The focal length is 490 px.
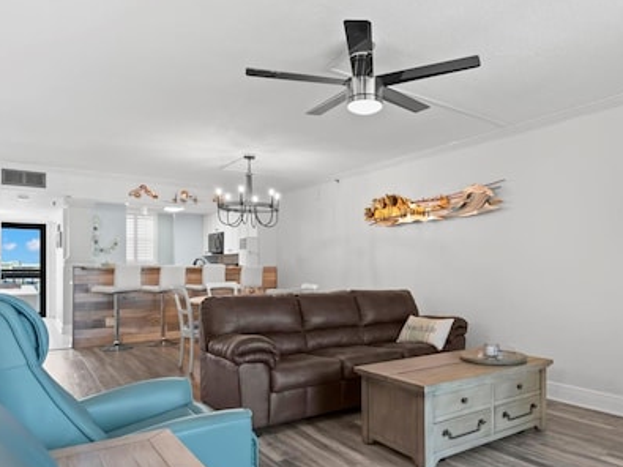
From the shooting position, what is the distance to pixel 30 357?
1736 millimetres

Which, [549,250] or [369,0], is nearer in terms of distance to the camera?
[369,0]

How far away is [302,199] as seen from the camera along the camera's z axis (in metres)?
8.33

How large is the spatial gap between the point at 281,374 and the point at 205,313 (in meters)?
0.90

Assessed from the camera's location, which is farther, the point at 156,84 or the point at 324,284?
the point at 324,284

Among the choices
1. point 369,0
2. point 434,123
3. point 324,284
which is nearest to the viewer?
point 369,0

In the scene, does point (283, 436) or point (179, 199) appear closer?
point (283, 436)

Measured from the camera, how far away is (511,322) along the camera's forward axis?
181 inches

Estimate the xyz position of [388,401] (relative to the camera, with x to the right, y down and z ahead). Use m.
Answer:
(0.51, 1.10, 3.07)

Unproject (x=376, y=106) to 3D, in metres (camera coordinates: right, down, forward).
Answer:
(0.41, -0.77, 2.99)

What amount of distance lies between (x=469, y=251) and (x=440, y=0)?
308 cm

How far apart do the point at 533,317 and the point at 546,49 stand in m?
2.46

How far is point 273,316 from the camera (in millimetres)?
4337

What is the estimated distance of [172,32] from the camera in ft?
10.4

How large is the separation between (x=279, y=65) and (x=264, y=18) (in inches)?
24.0

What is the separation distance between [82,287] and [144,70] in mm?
4877

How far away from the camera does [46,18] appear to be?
3113 millimetres

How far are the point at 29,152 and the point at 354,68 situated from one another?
5057 millimetres

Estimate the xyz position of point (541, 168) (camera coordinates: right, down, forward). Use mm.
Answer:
(2215, -629, 4447)

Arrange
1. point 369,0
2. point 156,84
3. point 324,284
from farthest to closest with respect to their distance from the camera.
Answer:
1. point 324,284
2. point 156,84
3. point 369,0

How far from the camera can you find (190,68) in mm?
3683

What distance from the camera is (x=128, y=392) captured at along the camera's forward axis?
2.45 meters

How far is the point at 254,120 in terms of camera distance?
15.9 ft
